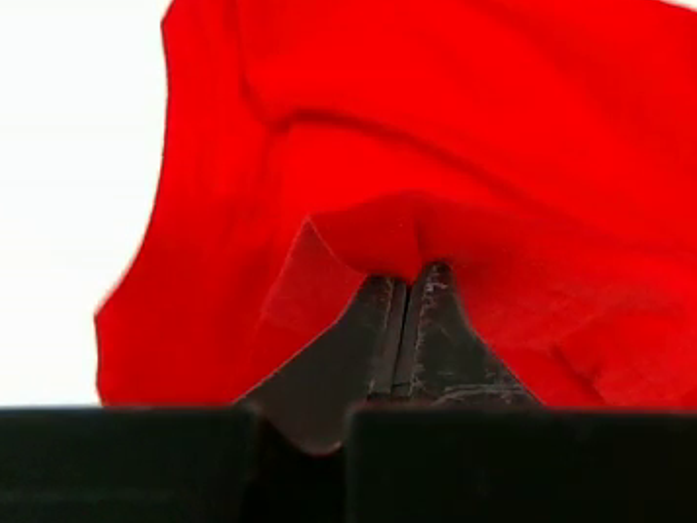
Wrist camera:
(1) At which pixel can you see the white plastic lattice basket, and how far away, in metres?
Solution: No white plastic lattice basket in view, so I can't say.
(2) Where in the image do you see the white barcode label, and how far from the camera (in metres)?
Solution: The camera can't see the white barcode label from here.
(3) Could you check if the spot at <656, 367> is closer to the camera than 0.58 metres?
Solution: yes
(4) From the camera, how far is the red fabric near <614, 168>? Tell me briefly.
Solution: Roughly 0.305 metres from the viewpoint.
